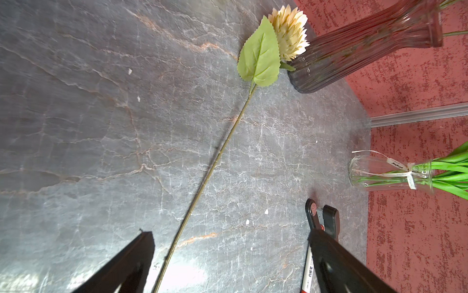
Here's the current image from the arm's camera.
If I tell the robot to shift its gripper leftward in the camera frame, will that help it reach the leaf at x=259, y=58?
no
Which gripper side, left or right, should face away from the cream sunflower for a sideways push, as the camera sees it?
left
